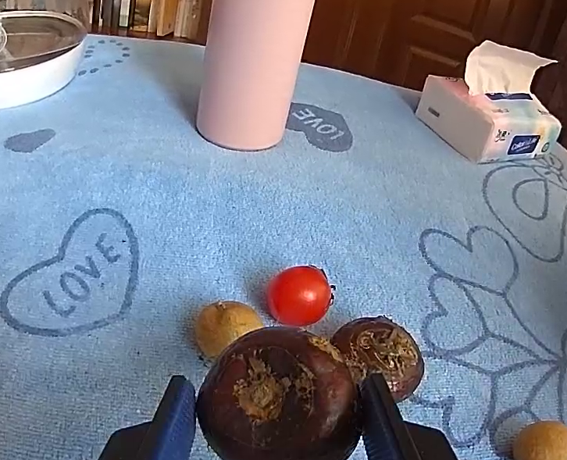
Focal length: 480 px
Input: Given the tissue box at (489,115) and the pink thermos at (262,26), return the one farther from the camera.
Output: the tissue box
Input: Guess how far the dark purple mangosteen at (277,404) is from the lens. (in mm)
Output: Maybe 109 mm.
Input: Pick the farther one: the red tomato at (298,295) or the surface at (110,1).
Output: Looks like the surface at (110,1).
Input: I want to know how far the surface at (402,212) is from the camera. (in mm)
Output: Close to 298 mm.
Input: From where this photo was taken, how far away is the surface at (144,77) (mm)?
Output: Around 378 mm.
